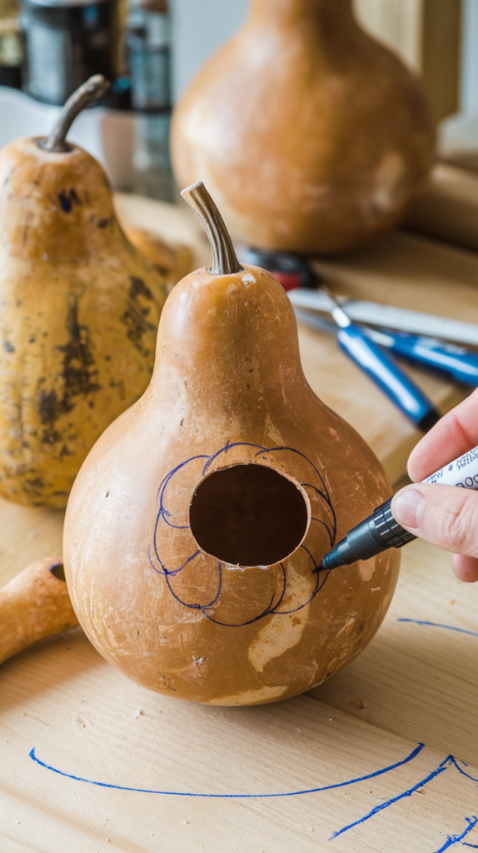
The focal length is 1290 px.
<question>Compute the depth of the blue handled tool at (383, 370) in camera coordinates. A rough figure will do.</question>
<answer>72 cm</answer>
